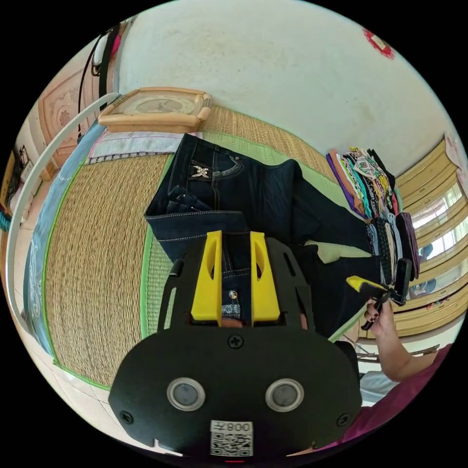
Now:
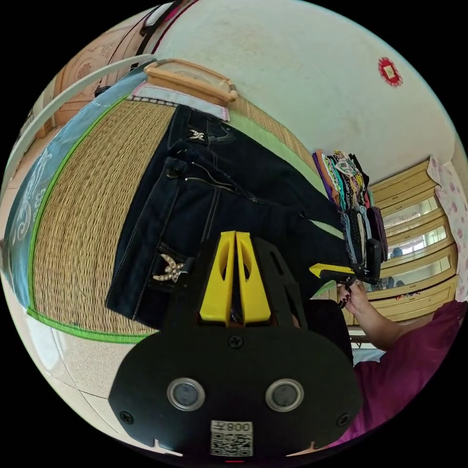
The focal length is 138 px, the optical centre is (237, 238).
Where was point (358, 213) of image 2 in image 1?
[386, 222]
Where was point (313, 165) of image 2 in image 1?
[328, 169]
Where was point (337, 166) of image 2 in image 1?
[356, 168]
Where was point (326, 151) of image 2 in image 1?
[341, 150]
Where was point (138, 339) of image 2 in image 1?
hidden
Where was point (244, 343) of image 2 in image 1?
on the gripper
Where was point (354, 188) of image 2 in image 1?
[379, 193]
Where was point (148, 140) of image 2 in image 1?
[100, 220]
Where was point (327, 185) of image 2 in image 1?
[347, 192]
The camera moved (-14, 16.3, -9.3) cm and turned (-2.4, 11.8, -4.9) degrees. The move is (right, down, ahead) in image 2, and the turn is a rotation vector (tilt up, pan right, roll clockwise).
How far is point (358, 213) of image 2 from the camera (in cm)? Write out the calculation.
Match in image 1: (386, 222)
Lens distortion: too large to triangulate
Estimated depth ~ 92.8 cm
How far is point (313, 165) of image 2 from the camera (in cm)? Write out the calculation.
Match in image 1: (328, 169)
Lens distortion: too large to triangulate
Estimated depth ~ 103.8 cm
